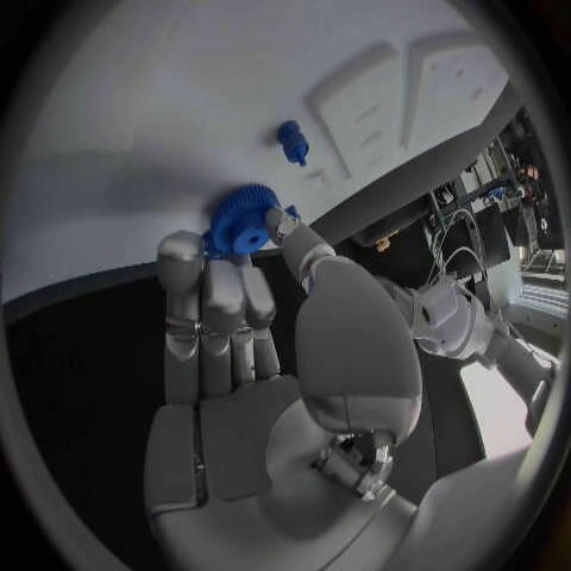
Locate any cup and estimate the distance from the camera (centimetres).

Not found.

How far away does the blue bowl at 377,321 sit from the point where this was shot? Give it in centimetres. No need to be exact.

Not in view.

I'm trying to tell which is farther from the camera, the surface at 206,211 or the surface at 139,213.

The surface at 206,211.

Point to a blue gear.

243,221

